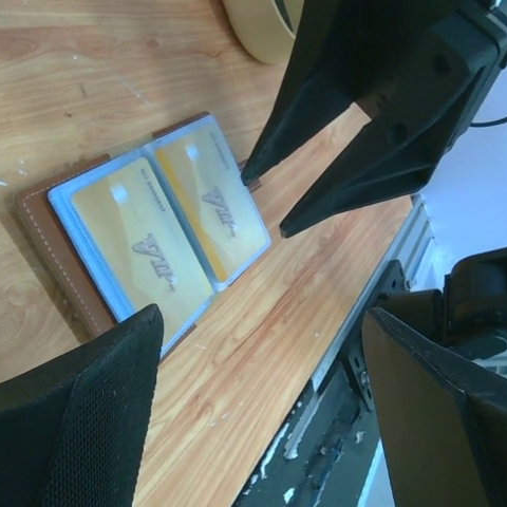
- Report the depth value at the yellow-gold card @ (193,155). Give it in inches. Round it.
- ~10 inches
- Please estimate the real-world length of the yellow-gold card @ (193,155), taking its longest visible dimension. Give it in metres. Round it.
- ~0.09 metres
